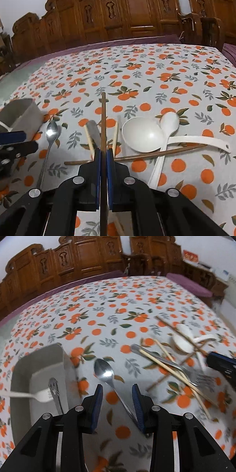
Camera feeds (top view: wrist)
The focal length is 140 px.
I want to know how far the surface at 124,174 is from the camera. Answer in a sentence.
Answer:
The range from the camera to the surface at 124,174 is 9.0 cm.
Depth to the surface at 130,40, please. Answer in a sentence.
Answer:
The surface at 130,40 sits 101.2 cm from the camera.
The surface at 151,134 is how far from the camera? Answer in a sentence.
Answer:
From the lens, the surface at 151,134 is about 19.5 cm away.
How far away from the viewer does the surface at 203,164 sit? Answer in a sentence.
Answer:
The surface at 203,164 is at a depth of 15.9 cm.
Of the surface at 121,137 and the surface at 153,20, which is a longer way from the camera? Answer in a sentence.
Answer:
Looking at the surface at 121,137 and the surface at 153,20, the one further back is the surface at 153,20.
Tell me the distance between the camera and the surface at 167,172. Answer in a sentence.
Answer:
Relative to the camera, the surface at 167,172 sits at a depth of 16.5 cm.
